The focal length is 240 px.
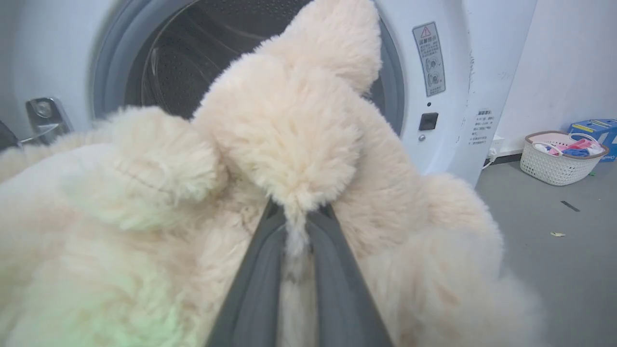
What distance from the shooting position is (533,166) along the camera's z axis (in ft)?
3.30

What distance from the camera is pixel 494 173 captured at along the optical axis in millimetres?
1053

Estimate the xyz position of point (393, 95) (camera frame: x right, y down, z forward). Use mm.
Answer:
(102, -84, 271)

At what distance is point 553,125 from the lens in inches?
42.36

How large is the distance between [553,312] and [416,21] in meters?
0.76

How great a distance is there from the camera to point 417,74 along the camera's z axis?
0.880 ft

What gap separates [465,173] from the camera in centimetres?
32.9

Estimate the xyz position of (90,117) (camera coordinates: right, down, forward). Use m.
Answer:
(-0.212, -0.050, 0.225)

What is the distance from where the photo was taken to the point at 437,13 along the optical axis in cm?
23.7

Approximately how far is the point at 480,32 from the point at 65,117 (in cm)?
42.8

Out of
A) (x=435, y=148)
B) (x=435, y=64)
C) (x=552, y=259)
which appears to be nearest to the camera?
(x=435, y=64)

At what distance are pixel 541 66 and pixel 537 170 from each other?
0.44 meters

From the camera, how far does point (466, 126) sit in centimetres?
29.2

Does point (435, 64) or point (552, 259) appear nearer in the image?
point (435, 64)

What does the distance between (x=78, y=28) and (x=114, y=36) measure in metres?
0.03

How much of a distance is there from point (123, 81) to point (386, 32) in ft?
0.85

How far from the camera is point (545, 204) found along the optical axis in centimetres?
85.6

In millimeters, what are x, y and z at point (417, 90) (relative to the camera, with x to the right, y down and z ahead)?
(133, -92, 278)

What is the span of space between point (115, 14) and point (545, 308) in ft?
3.13

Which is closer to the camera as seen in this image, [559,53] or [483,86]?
[483,86]

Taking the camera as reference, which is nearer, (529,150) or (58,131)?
(58,131)

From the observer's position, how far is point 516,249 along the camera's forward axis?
69.1 cm

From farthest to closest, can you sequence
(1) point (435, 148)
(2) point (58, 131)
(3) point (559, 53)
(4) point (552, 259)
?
(3) point (559, 53) → (4) point (552, 259) → (1) point (435, 148) → (2) point (58, 131)
